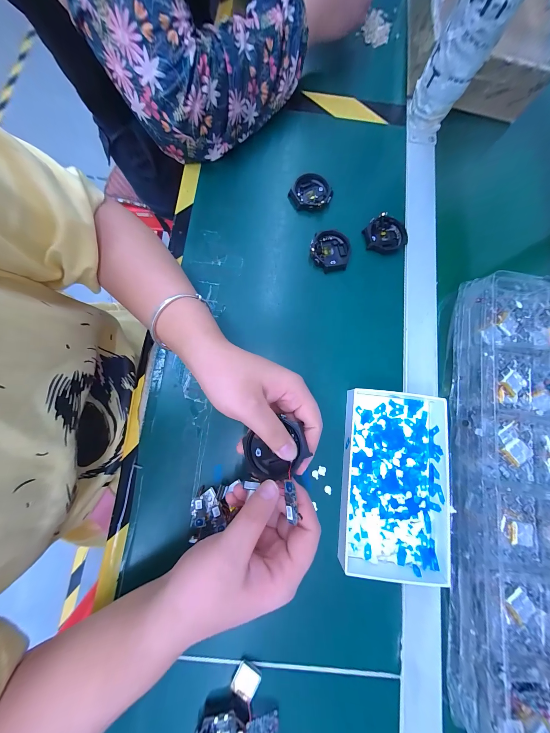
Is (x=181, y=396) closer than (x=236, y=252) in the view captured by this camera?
Yes

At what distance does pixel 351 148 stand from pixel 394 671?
63.0 cm

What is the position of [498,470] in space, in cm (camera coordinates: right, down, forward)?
(22.8, 10.6, 24.2)

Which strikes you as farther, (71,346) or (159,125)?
(159,125)

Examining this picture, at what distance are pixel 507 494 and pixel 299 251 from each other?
0.348 m

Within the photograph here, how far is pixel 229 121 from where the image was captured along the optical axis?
0.953 feet

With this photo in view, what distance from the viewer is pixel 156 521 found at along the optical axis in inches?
9.62

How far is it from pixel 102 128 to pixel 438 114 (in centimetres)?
58.2

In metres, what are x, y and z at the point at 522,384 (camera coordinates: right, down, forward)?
(0.263, 0.019, 0.251)

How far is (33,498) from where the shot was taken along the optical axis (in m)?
0.198

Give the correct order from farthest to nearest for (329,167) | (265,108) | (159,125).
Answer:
(329,167), (265,108), (159,125)

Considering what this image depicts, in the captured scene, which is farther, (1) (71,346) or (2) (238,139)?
(2) (238,139)

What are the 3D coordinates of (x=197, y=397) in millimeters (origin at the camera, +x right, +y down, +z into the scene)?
(-87, 35, 266)

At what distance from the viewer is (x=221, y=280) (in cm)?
29.2

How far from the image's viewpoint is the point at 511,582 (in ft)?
0.718

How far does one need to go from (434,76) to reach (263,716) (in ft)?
2.334

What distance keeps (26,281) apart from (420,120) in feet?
1.698

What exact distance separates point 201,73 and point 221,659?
1.922ft

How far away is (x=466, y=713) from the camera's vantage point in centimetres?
20.9

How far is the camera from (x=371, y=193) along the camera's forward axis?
385mm

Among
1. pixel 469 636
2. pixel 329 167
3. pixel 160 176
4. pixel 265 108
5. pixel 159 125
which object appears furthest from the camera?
pixel 160 176

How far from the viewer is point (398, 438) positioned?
26.6cm

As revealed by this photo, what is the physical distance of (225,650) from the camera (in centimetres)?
23.0
